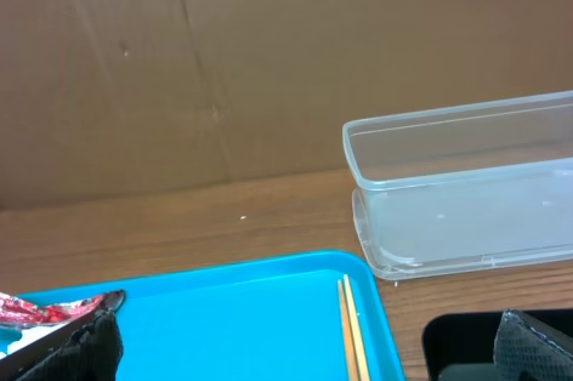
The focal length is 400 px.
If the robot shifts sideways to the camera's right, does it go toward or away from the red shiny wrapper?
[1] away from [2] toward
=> [1]
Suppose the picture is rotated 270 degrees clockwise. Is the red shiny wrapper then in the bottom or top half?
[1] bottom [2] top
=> [1]
